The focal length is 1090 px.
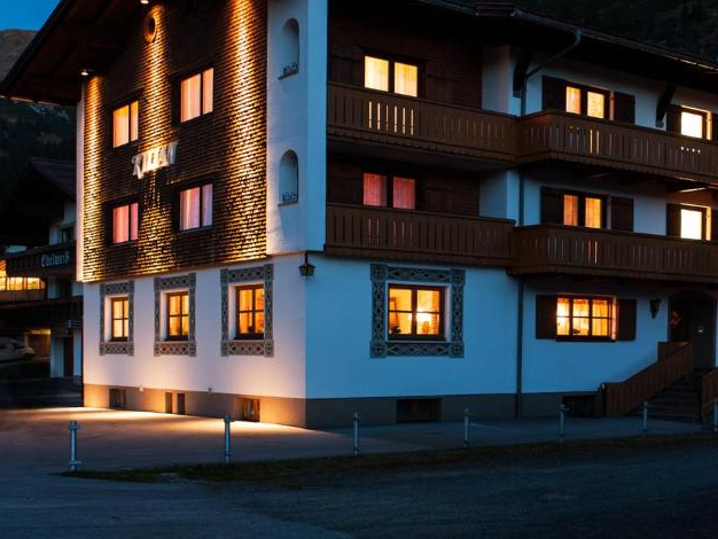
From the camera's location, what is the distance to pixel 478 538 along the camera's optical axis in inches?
473

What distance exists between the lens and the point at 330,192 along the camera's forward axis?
91.4 ft

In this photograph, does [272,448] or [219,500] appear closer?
[219,500]

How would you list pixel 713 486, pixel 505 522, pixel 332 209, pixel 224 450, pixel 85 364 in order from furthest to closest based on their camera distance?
1. pixel 85 364
2. pixel 332 209
3. pixel 224 450
4. pixel 713 486
5. pixel 505 522

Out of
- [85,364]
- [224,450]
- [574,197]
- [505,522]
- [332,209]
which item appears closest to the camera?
[505,522]

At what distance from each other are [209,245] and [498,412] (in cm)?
914

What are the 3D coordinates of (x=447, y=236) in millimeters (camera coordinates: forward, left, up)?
(28038, -2299, 848)

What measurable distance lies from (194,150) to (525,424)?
12.1 m

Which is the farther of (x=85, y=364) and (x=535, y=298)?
(x=85, y=364)

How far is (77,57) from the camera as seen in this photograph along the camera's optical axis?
37666 millimetres

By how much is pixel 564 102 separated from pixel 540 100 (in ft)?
3.20

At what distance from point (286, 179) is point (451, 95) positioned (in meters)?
5.57

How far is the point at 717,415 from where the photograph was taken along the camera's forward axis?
27.8m

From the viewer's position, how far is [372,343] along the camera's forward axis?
89.0 ft

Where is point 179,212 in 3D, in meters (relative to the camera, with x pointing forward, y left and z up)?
(32.23, 5.27, 1.68)

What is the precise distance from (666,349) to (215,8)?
16711mm

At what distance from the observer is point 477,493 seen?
15.8 metres

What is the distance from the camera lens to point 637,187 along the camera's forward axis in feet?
108

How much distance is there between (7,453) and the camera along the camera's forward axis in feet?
69.8

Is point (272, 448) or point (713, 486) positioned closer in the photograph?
point (713, 486)

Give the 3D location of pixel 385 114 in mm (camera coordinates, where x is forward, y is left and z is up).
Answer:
(27057, -674, 3886)

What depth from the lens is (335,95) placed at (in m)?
26.3

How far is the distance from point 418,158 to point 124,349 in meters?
12.9
